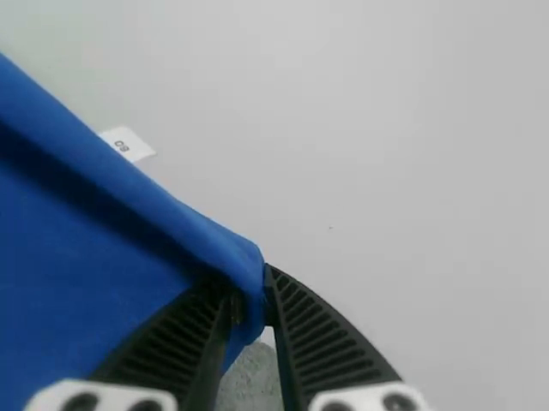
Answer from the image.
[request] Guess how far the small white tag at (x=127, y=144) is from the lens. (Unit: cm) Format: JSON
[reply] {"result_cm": 30.2}
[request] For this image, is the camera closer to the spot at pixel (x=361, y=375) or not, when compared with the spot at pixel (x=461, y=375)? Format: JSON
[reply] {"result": true}
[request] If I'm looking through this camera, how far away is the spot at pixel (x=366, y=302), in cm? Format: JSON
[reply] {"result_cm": 31.8}
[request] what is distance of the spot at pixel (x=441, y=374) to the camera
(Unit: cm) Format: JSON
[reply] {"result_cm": 30.8}
